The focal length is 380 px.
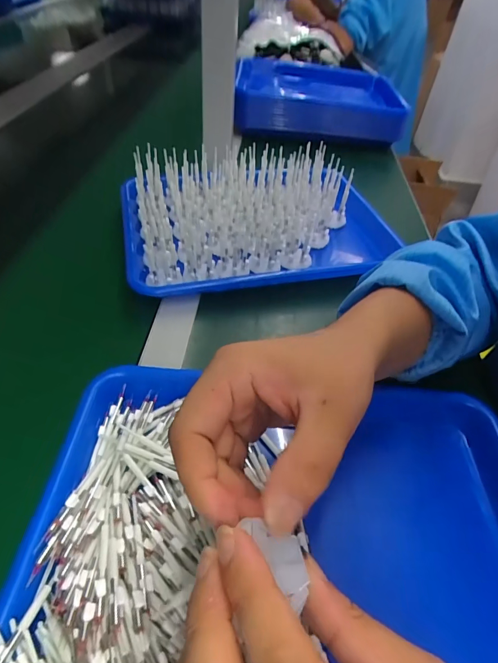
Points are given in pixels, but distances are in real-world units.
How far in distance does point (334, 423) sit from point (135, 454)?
0.541 feet

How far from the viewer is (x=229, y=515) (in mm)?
161

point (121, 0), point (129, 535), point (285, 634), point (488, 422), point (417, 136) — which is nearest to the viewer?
point (285, 634)

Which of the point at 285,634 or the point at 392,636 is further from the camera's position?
the point at 392,636

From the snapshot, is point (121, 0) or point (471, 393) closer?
point (471, 393)

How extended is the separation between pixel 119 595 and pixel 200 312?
260 millimetres

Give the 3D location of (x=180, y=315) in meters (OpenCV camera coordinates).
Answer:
(-0.072, -0.017, 0.405)

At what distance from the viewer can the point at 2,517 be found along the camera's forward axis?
2.247ft

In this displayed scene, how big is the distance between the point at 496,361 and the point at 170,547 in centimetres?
33.2

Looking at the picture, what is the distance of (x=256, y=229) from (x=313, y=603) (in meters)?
0.39

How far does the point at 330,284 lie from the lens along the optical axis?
0.46m

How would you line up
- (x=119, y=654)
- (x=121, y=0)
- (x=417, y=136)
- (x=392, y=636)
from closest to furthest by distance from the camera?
(x=392, y=636)
(x=119, y=654)
(x=121, y=0)
(x=417, y=136)

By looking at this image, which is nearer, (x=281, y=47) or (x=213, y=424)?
(x=213, y=424)

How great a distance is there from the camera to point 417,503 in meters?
0.30

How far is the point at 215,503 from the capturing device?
0.16m

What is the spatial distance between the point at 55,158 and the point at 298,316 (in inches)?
56.20

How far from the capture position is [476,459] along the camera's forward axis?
309 mm

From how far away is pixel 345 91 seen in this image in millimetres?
849

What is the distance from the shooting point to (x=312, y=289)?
0.45 meters

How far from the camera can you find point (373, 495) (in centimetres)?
31.2

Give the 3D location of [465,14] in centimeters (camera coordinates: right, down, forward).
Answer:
(108.5, -159.0, 188.0)

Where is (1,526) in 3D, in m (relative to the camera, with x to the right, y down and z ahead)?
(-0.432, 0.341, 0.677)

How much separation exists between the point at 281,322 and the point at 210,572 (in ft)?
0.95
